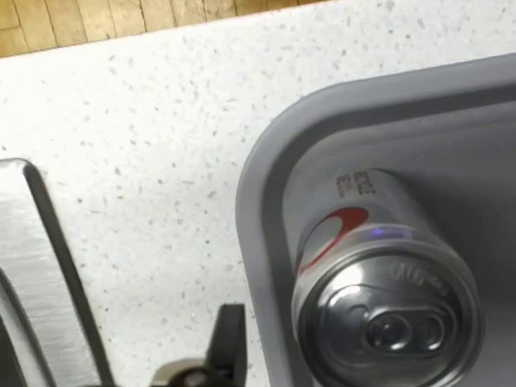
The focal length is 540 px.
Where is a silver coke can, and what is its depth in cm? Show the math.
Pixel: (386, 305)
Opposite edges: (291, 312), (468, 268)
Apparent size = sqrt((468 - 291)^2 + (312 - 268)^2) = 182 px
True size ≈ 5.3 cm
Depth = focal length * true size / apparent size = 540 * 5.3 / 182 = 15.7 cm
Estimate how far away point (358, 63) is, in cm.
23.5
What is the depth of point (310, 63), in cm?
23.5
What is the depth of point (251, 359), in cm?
28.7
